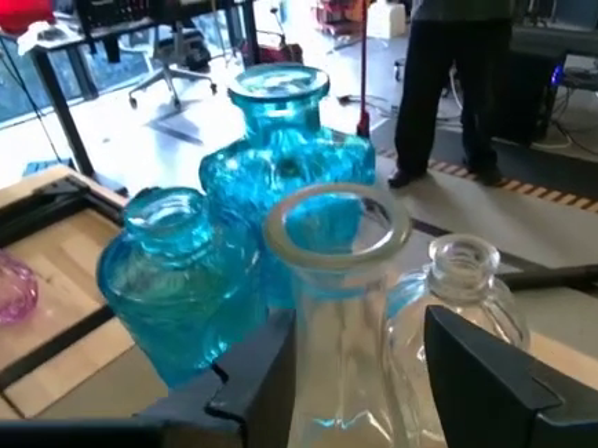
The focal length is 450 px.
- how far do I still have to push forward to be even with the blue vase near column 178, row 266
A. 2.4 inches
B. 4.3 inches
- A.
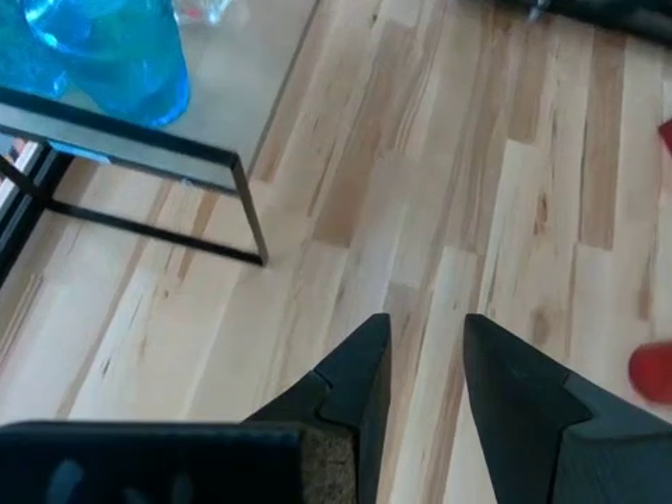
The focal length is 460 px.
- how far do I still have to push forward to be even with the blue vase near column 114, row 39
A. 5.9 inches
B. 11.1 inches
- A.
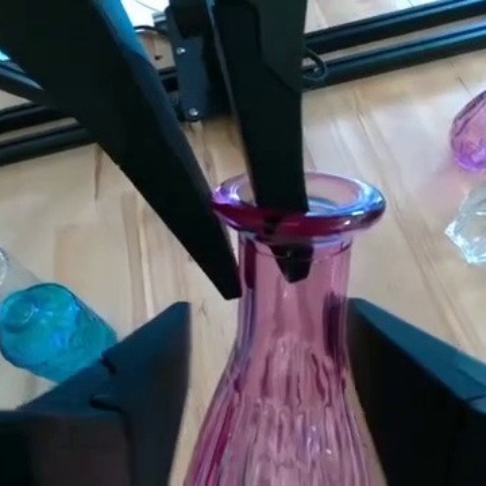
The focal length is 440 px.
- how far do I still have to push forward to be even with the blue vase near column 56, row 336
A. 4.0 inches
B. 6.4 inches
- B.
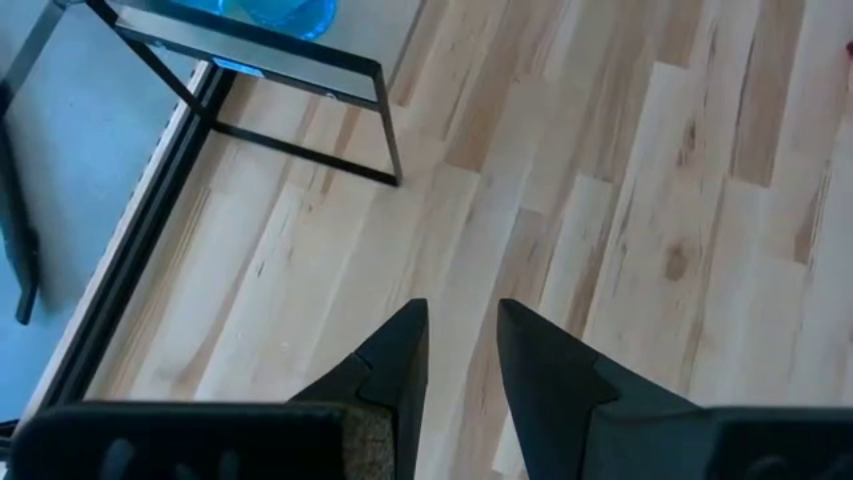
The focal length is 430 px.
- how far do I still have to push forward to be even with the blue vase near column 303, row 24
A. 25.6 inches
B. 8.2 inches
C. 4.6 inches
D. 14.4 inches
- B.
